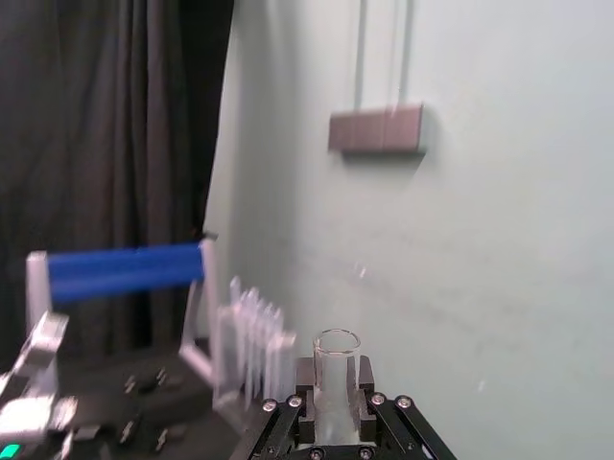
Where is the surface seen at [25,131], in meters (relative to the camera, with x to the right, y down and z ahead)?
(-0.797, -0.292, 1.046)

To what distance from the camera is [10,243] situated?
1.077 m

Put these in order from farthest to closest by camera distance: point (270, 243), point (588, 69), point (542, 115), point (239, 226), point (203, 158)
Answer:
point (239, 226)
point (270, 243)
point (203, 158)
point (542, 115)
point (588, 69)

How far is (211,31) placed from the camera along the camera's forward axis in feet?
3.541

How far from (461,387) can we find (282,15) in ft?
3.664

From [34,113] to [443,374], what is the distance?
49.77 inches

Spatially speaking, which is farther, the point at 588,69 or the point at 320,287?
the point at 320,287

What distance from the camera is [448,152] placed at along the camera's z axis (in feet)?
2.466

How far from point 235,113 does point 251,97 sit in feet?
0.446

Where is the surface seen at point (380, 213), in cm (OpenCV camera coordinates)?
(16.8, -5.5, 91.0)

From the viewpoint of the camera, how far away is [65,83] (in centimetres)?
106.3

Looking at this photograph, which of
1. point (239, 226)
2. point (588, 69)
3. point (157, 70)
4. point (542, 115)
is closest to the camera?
point (588, 69)

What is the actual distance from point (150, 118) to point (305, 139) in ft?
1.388

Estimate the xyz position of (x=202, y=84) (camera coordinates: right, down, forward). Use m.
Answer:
(-0.310, -0.437, 1.085)

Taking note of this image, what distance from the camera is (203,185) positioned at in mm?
1047

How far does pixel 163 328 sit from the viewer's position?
32.43 inches

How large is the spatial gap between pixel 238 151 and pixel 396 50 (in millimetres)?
778

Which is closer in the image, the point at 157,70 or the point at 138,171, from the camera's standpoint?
the point at 157,70

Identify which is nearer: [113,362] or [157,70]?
[113,362]

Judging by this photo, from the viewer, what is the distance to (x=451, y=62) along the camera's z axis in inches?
28.44

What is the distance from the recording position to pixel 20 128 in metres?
1.040

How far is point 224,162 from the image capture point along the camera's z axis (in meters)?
1.546

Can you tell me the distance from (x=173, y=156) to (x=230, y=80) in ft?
2.011
